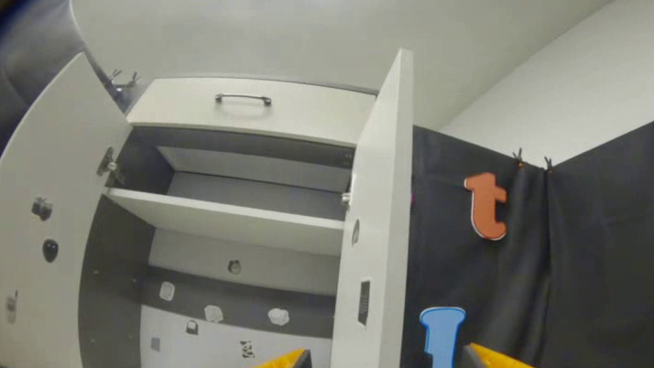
**which one is more distant pixel x=525, y=176 or pixel x=201, y=203**
Pixel x=525, y=176

**Looking from the camera, how much further away is pixel x=429, y=90 than pixel x=193, y=186?**
About 141.1cm

**Can you tell how far pixel x=523, y=199 is from the camera?**
About 90.1cm

**whats closer to the camera pixel x=179, y=235 or pixel x=329, y=33**
Pixel x=179, y=235

**Next, the distance between pixel x=193, y=186 and pixel x=201, y=203.**
About 30.4cm

**What is the true 3D distance from pixel x=179, y=235 to pixel x=523, y=199?**
About 111.7cm

